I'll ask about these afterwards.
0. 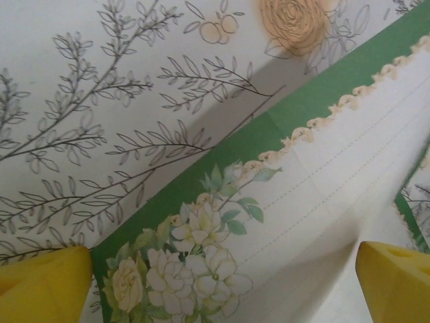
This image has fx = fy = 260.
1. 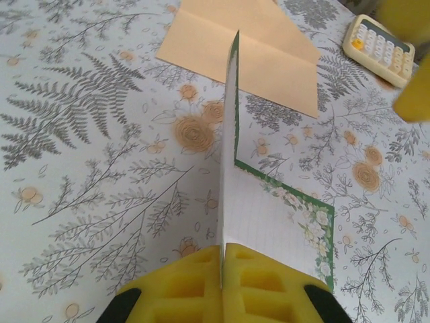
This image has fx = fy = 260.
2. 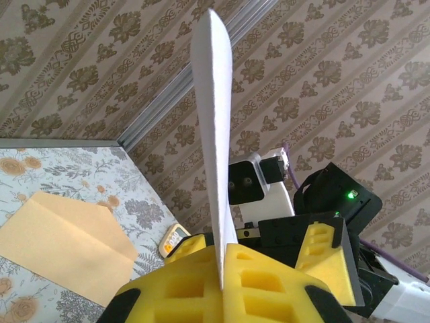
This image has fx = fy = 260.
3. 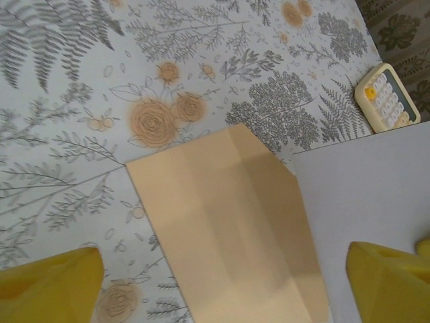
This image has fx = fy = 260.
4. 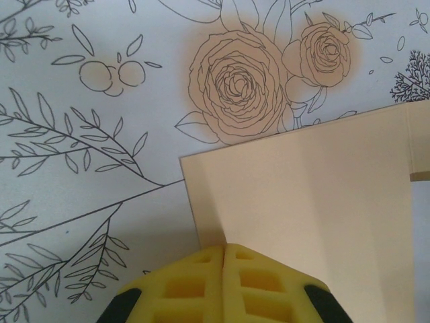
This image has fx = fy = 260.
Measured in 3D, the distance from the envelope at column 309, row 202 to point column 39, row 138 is 9.7 centimeters.
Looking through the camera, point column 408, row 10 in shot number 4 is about 12.2 centimeters away.
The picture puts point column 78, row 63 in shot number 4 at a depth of 7.7 centimeters.
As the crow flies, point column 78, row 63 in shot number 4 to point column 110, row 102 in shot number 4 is 1.4 centimeters.
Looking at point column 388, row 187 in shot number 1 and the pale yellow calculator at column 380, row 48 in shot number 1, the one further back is the pale yellow calculator at column 380, row 48 in shot number 1.
